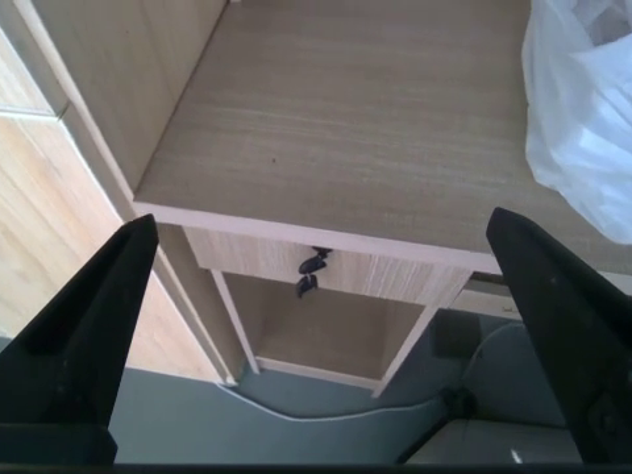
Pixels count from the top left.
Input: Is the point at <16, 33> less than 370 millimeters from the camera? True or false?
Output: true
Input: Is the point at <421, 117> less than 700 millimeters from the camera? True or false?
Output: true
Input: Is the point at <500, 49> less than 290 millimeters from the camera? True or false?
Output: false
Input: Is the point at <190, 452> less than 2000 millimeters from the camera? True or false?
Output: true
